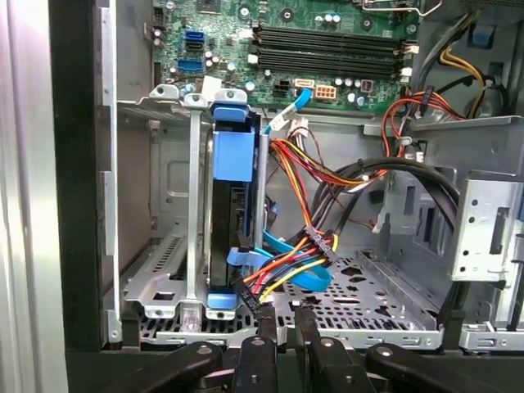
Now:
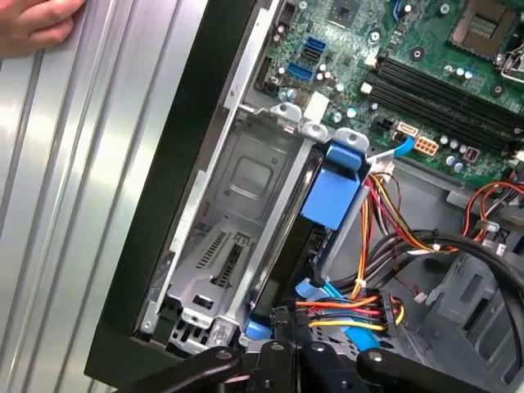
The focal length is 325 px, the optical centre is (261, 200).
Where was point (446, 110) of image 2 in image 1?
[331, 55]
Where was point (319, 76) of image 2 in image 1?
[208, 63]
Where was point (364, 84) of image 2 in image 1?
[250, 56]
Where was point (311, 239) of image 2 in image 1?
[234, 198]
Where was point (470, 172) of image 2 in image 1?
[373, 102]
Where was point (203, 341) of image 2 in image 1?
[176, 330]
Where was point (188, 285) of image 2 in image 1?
[146, 287]
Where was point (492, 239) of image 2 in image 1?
[413, 152]
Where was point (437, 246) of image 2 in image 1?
[365, 176]
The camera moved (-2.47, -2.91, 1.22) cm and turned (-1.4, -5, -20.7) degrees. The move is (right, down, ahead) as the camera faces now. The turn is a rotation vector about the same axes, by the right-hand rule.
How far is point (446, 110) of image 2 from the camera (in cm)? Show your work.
Match in image 1: (331, 55)
Lens distortion: small
Corrected for the turn = (331, 55) rotated by (1.4, 5, 20.7) degrees = (412, 82)
Shift in x = 412 - 446 = -34 px
Pixels from centre = 412 - 261 = 151 px
Depth = (focal length * move right - pixels from centre * move ahead) / shift = (325 * (-2.47) - 151 * 1.22) / (-34) = (-802.75 - 184.22) / (-34) = -986.97 / (-34) = 29.0 cm
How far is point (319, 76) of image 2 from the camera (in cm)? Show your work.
Match in image 1: (208, 63)
Lens distortion: small
Corrected for the turn = (208, 63) rotated by (1.4, 5, 20.7) degrees = (289, 49)
Shift in x = 289 - 319 = -30 px
Pixels from centre = 289 - 261 = 28 px
Depth = (focal length * move right - pixels from centre * move ahead) / shift = (325 * (-2.47) - 28 * 1.22) / (-30) = (-802.75 - 34.16) / (-30) = -836.91 / (-30) = 27.9 cm
